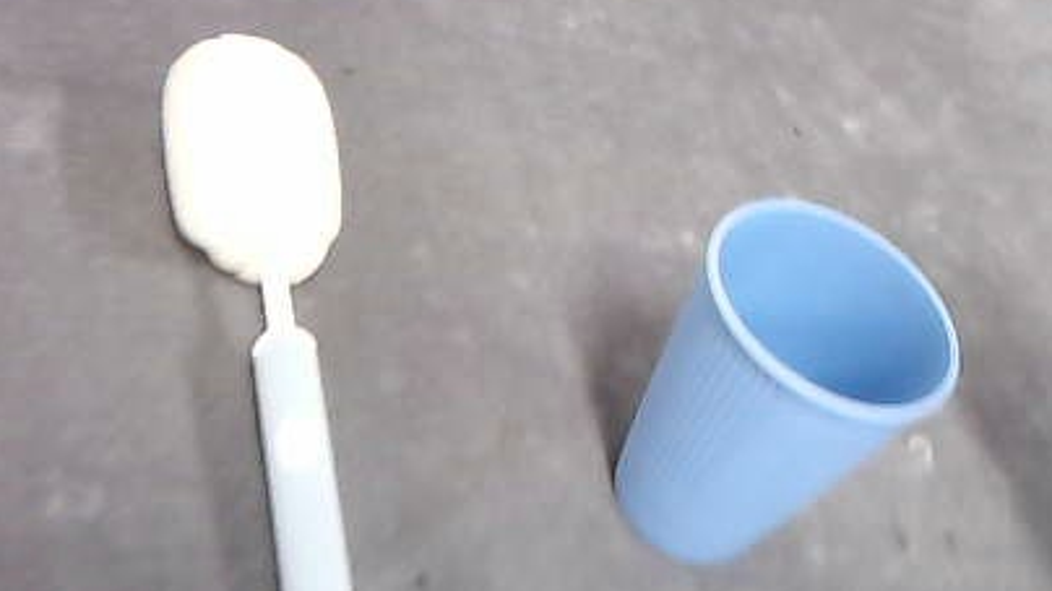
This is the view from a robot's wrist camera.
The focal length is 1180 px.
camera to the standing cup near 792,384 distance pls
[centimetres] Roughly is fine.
approximately 32 cm
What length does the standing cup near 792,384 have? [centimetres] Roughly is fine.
approximately 12 cm
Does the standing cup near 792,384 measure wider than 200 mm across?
nope
